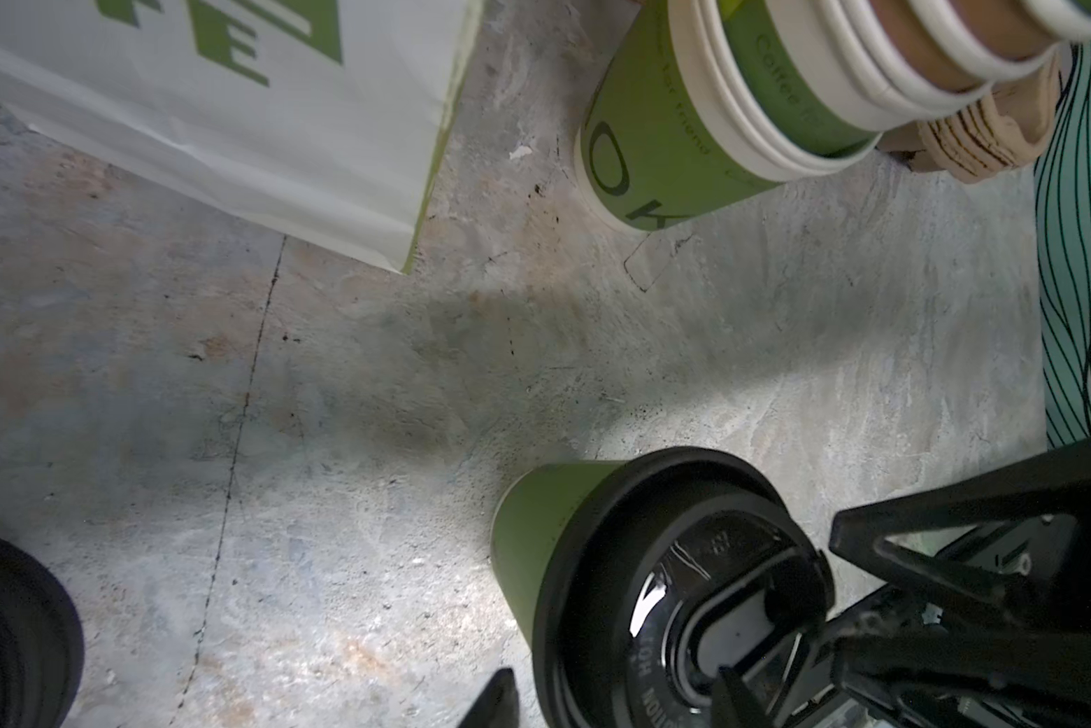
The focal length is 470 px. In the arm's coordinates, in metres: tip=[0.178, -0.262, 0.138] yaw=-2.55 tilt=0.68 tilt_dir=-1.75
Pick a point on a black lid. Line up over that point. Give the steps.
Black lid: pixel (680, 615)
Spot straight below the gripper: (588, 657)
Error right in the image ≈ 0.021 m
Error up in the image ≈ 0.006 m
Image right, in the arm's axes = (cos(yaw), sin(yaw)) = (cos(-2.55), sin(-2.55)) = (-0.830, -0.558)
Image up, in the arm's axes = (-sin(yaw), cos(yaw)) = (0.558, -0.830)
Move = error right * image right + error up * image up = 0.021 * (-0.830, -0.558) + 0.006 * (0.558, -0.830) = (-0.014, -0.017) m
Goal = tip + move = (0.178, -0.262) + (-0.014, -0.017) = (0.164, -0.279) m
Distance to move = sqrt((-0.014)^2 + (-0.017)^2) = 0.022 m
Lined up already (within 0.02 m)? 0.022 >= 0.02, so no
